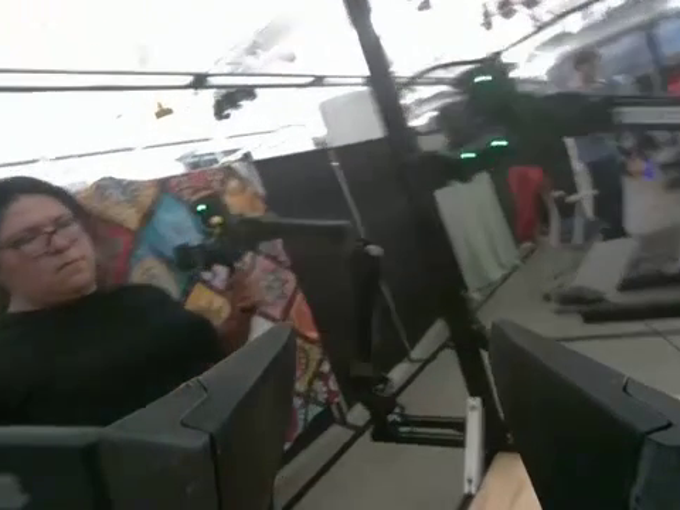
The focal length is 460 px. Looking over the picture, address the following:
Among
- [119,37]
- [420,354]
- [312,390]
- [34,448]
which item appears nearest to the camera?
[34,448]

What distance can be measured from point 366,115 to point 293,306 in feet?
5.727

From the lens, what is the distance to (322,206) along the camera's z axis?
3047mm

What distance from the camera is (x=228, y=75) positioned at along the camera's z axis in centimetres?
286.1

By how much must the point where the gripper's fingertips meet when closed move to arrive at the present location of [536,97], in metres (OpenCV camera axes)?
(0.242, -0.224, 0.482)

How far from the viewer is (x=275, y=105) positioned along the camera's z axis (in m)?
3.079

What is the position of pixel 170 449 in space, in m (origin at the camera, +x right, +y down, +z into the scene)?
(-0.017, 0.020, 0.047)

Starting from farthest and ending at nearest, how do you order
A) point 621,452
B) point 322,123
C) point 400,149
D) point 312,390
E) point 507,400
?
point 322,123 → point 312,390 → point 400,149 → point 507,400 → point 621,452

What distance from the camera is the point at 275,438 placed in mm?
86

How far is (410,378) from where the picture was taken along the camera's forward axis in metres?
3.386

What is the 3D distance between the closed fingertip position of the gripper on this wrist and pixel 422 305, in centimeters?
365.6

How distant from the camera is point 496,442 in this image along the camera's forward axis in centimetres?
80.6

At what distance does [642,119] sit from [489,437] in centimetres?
55.9

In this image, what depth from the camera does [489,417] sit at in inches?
31.59

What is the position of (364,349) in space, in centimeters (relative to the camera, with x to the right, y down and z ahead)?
(5.3, 20.0, 97.8)

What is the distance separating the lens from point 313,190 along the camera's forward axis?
3034mm

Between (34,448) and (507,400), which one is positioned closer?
(34,448)

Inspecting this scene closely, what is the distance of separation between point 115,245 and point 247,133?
116.8cm

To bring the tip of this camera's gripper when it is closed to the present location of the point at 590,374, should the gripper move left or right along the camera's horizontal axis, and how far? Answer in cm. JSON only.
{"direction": "right", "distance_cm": 2.8}

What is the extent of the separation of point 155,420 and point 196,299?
7.515 feet

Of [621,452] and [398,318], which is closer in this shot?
[621,452]

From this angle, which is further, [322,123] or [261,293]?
[322,123]

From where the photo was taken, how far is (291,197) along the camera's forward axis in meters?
2.881

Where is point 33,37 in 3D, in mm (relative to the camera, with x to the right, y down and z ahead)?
(-1403, -996, 2122)

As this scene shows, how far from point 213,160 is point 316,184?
0.734 metres

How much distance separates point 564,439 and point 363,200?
3313 mm

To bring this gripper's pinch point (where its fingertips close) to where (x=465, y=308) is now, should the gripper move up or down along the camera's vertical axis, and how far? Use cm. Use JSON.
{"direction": "down", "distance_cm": 7.0}
